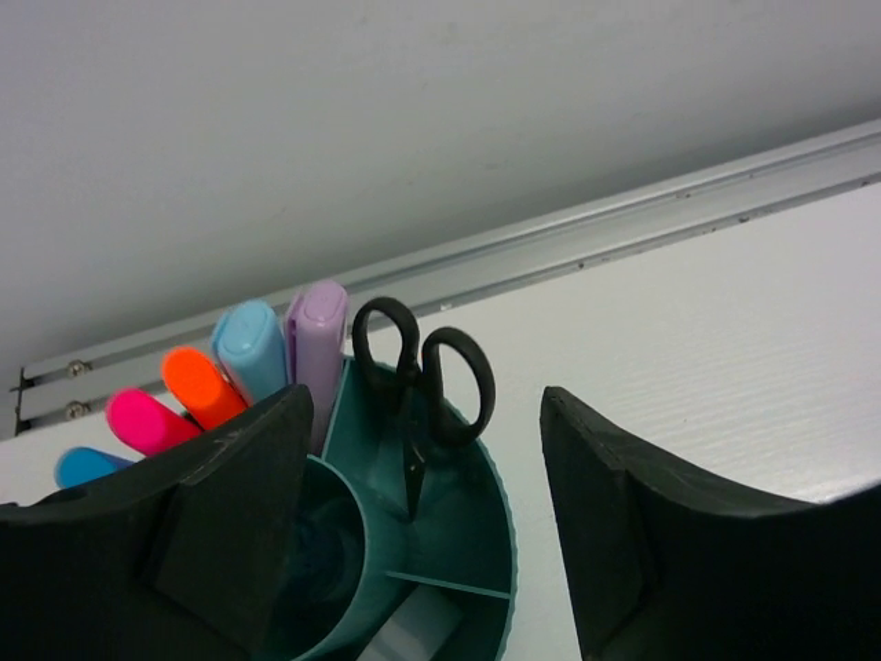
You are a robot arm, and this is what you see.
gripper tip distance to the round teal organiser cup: 7.1 cm
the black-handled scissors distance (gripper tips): 4.3 cm
